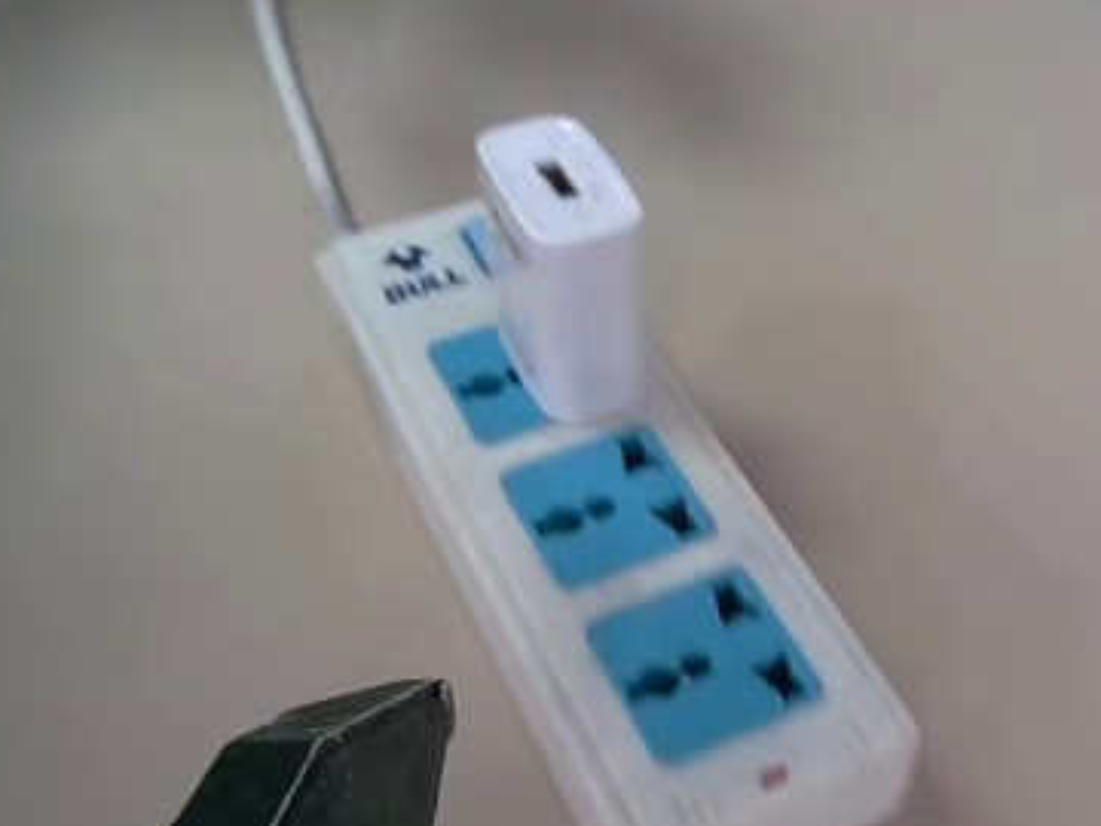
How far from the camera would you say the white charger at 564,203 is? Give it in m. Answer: About 0.221 m.
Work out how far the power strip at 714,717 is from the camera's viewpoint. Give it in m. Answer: About 0.212 m.
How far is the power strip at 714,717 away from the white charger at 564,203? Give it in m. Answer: About 0.097 m.
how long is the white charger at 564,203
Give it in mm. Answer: About 59 mm.
